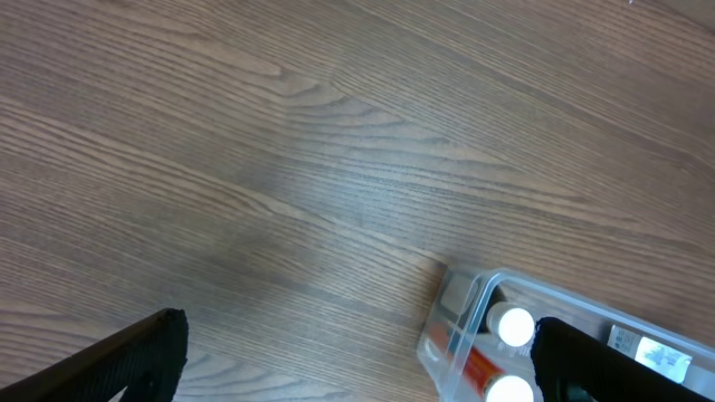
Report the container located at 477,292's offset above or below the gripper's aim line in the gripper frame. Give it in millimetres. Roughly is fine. 135 down
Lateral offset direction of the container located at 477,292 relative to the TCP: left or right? right
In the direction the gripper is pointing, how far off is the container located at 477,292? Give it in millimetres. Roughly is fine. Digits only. 176
